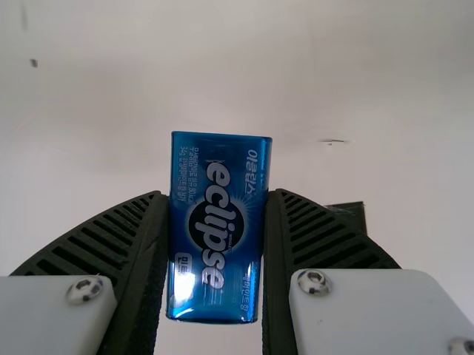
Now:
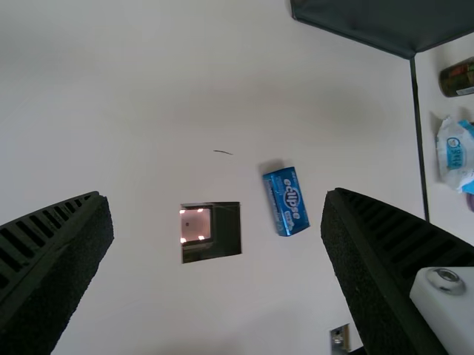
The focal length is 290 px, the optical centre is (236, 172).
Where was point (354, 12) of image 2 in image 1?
out of view
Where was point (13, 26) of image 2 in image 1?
[94, 49]
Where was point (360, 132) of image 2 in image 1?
out of view
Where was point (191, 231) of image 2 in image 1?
hidden
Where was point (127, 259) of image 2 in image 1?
hidden
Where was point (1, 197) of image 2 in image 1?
hidden
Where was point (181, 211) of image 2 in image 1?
hidden
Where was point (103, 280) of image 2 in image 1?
hidden
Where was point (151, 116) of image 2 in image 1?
[243, 115]
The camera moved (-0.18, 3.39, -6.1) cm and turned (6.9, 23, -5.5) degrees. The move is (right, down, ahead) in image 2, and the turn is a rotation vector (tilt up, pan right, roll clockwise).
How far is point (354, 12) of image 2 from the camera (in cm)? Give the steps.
In image 1: out of view, so can't triangulate
Depth by eye ≈ 39.5 cm
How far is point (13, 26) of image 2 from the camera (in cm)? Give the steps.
In image 1: (94, 49)
Lens distortion: small
With the camera's turn undone = (94, 49) rotated by (-6.9, -23, 5.5) degrees = (-65, 32)
Shift in x = -65 - 13 = -78 px
Pixels from centre = -65 - 236 = -301 px
Depth = (focal length * move right - pixels from centre * move ahead) / shift = (290 * (-0.18) - (-301) * (-6.1)) / (-78) = (-52.2 - 1836.1) / (-78) = -1888.3 / (-78) = 24.2 cm
